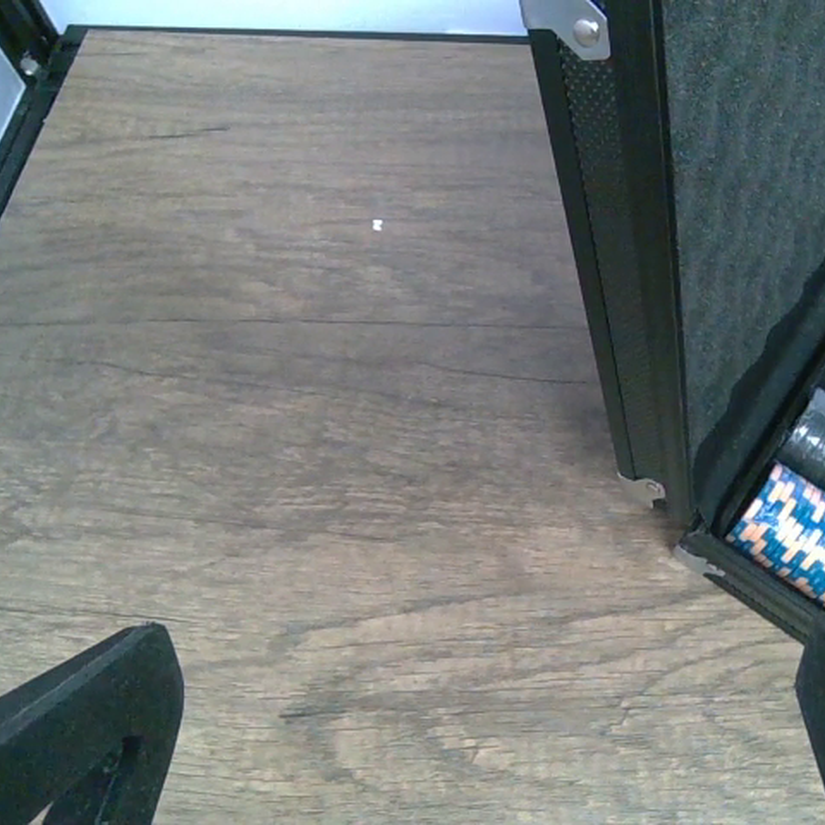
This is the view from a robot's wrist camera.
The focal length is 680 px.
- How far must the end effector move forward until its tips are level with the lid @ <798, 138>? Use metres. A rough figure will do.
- 0.20 meters
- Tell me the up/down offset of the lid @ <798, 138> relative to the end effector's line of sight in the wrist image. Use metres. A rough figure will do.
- 0.06 meters up
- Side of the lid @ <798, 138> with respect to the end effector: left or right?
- right
